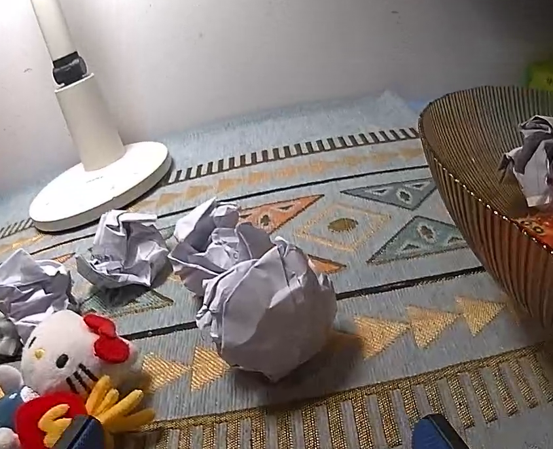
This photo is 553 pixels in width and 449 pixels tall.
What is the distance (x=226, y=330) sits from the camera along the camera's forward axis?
0.470 feet

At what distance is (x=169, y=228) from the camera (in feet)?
0.948

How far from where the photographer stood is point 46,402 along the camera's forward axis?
0.437 feet

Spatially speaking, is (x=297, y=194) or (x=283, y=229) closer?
(x=283, y=229)

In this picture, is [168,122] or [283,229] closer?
[283,229]

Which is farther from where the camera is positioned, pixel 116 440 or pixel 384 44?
pixel 384 44

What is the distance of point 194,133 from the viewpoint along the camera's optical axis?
0.455 m

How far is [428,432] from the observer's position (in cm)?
9.2

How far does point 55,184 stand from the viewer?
0.392 metres

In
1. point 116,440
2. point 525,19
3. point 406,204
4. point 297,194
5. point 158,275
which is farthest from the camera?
point 525,19

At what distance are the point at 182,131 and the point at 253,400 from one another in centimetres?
36.7

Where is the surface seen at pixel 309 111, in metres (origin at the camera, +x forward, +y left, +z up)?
(0.451, -0.038, 0.131)

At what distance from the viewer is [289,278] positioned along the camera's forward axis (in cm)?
15.4

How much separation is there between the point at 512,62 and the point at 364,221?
0.374 m

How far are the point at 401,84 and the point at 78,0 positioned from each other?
0.378m

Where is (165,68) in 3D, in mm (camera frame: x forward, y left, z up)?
(420, 119, 180)

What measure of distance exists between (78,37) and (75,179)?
170 mm

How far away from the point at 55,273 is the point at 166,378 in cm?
9.9

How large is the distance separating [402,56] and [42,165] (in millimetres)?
457

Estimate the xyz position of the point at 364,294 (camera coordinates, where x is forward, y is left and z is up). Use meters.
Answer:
(0.197, -0.045, -0.034)

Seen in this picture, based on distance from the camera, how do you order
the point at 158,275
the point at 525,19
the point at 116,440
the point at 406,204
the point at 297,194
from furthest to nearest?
the point at 525,19, the point at 297,194, the point at 406,204, the point at 158,275, the point at 116,440

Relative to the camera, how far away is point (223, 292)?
150 millimetres

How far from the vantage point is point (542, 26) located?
0.398m
